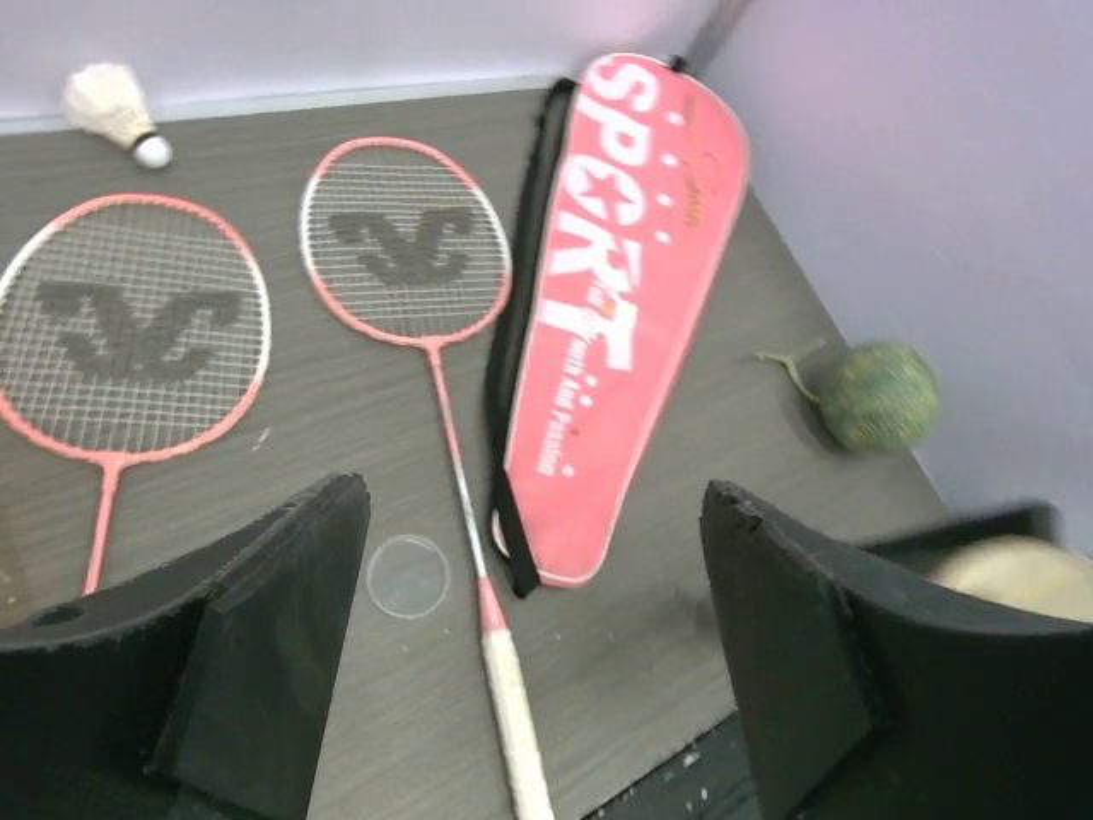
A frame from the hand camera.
Input: In this photo, with respect to the pink SPORT bag at column 636, row 183, does the shuttlecock at column 105, row 98 appear left or right?
Output: left
Input: Does the pink SPORT bag at column 636, row 183 measure narrower than 0.1 metres?
Output: no
